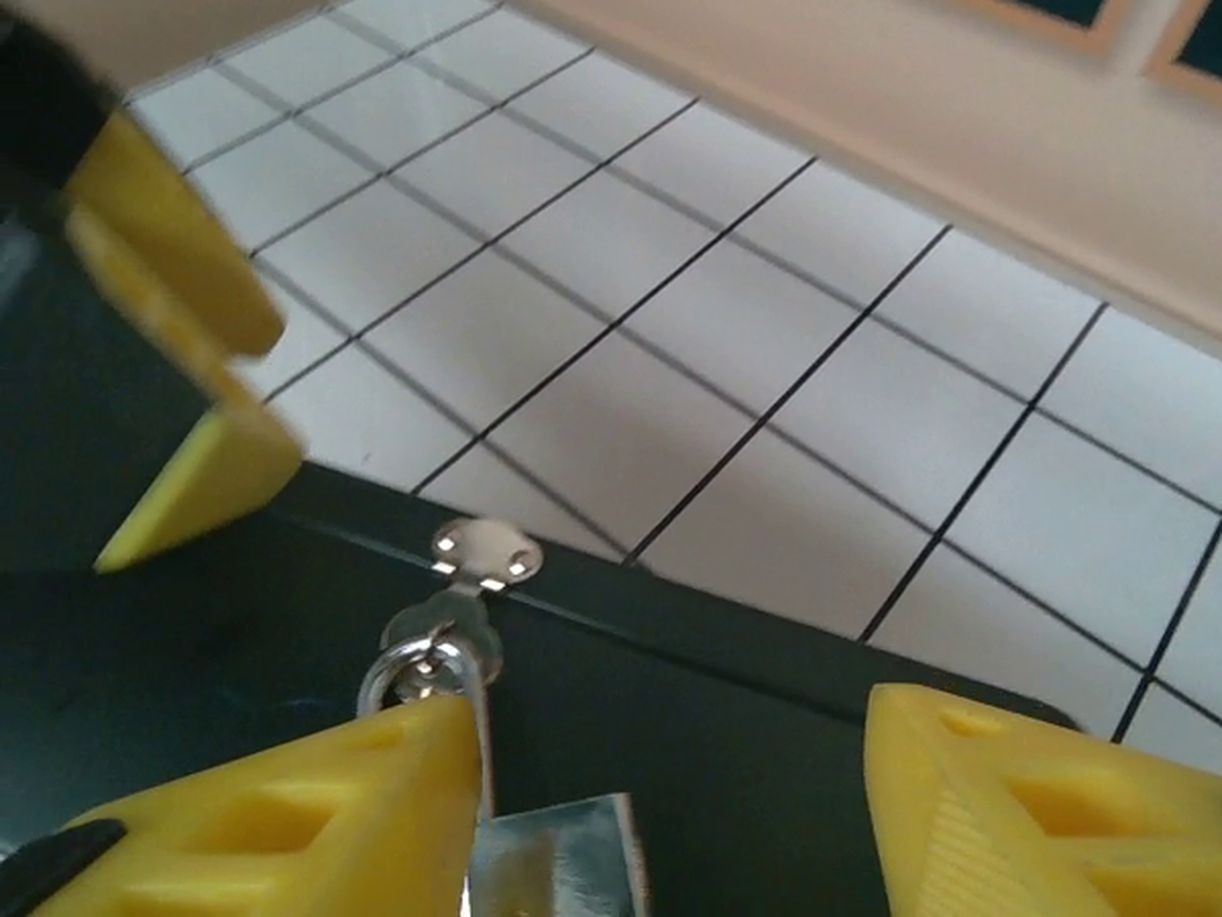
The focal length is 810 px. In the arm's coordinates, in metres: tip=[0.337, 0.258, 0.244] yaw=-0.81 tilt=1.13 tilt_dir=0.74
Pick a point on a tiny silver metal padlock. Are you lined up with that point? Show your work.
Tiny silver metal padlock: pixel (554, 867)
Going straight down, the gripper lands at: (655, 844)
Error right in the picture ≈ -0.018 m
Error up in the picture ≈ -0.004 m
Picture right, in the arm's axes = (cos(yaw), sin(yaw)) = (cos(-0.81), sin(-0.81)) = (0.689, -0.724)
Picture up, in the arm's axes = (-sin(yaw), cos(yaw)) = (0.724, 0.689)
Move = error right × picture right + error up × picture up = -0.018 × (0.689, -0.724) + (-0.004) × (0.724, 0.689) = (-0.015, 0.010) m
Target = tip + move = (0.337, 0.258) + (-0.015, 0.010) = (0.322, 0.268) m
Distance to move = √((-0.015)² + 0.010²) = 0.018 m
Lined up (within 0.02 m)? 0.018 < 0.02, so yes
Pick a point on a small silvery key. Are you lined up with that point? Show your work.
Small silvery key: pixel (485, 553)
Going straight down, the gripper lands at: (655, 844)
Error right in the picture ≈ -0.034 m
Error up in the picture ≈ 0.052 m
Picture right, in the arm's axes = (cos(yaw), sin(yaw)) = (cos(-0.81), sin(-0.81)) = (0.689, -0.724)
Picture up, in the arm's axes = (-sin(yaw), cos(yaw)) = (0.724, 0.689)
Move = error right × picture right + error up × picture up = -0.034 × (0.689, -0.724) + 0.052 × (0.724, 0.689) = (0.014, 0.060) m
Target = tip + move = (0.337, 0.258) + (0.014, 0.060) = (0.351, 0.318) m
Distance to move = √(0.014² + 0.060²) = 0.062 m
Lined up (within 0.02 m)? 0.062 ≥ 0.02, so no
